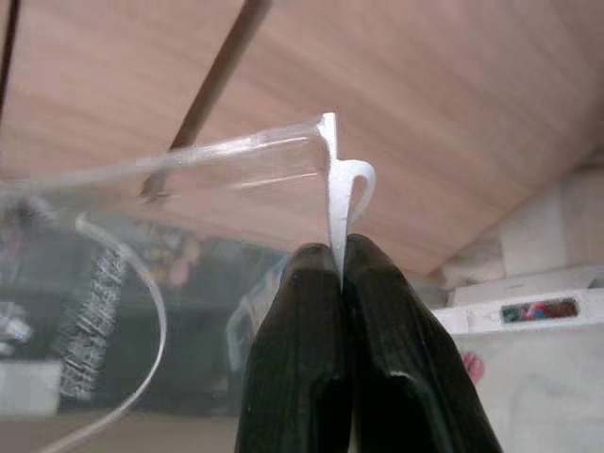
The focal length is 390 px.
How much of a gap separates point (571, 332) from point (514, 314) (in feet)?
0.31

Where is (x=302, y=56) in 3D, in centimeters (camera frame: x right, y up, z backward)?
(-0.4, 17.8, -39.7)

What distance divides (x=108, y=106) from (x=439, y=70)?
0.37 metres

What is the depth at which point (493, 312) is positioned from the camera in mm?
769

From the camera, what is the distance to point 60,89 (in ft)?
1.20

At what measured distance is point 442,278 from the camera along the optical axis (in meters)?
0.90

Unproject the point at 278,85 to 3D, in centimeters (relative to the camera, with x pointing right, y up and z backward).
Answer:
(-3.0, 15.5, -41.7)

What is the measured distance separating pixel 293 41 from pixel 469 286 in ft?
2.16

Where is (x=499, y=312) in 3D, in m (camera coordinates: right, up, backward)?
(0.388, -0.173, -0.763)

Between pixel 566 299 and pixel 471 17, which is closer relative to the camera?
pixel 471 17

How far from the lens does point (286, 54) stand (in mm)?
392

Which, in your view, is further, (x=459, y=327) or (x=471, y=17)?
(x=459, y=327)

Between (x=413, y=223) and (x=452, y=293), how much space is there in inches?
10.35

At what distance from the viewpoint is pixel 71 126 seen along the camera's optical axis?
1.312 ft

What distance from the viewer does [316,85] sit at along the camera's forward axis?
16.79 inches

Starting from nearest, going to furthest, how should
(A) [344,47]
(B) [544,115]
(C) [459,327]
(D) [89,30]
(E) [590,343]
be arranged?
(D) [89,30]
(A) [344,47]
(B) [544,115]
(E) [590,343]
(C) [459,327]

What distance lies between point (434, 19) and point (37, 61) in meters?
0.39

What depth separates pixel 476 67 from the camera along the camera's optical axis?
1.491 feet

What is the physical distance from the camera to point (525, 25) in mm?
424

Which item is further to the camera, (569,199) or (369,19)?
(569,199)

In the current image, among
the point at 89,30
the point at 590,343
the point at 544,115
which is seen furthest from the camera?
the point at 590,343

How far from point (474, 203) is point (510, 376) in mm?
352

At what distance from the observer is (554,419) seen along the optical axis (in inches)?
26.62
